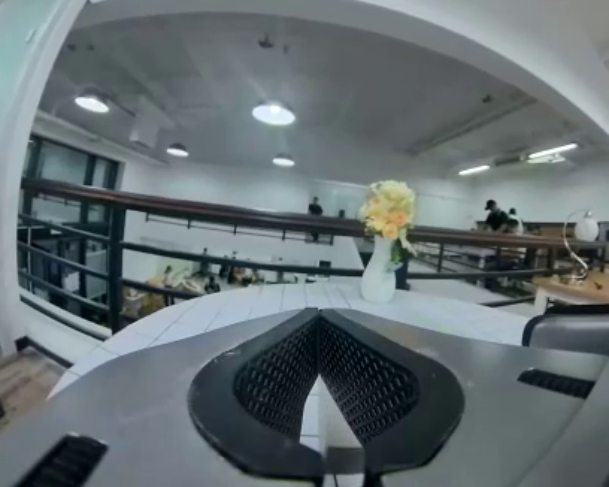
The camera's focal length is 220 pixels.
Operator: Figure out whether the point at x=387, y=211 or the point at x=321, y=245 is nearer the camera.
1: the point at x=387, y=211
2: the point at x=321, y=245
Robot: 1: the point at x=387, y=211
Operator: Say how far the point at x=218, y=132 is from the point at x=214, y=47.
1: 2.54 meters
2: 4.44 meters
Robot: 1: 2.54 meters
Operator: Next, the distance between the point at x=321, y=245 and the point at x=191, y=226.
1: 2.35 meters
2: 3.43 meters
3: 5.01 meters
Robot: 2: 3.43 meters
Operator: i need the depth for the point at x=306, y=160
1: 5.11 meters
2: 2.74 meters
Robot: 1: 5.11 meters
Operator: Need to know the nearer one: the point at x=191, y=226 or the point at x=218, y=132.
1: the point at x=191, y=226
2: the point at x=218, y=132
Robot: 2: the point at x=218, y=132
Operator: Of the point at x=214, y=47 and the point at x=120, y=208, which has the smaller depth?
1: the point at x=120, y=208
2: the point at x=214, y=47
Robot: 1: the point at x=120, y=208
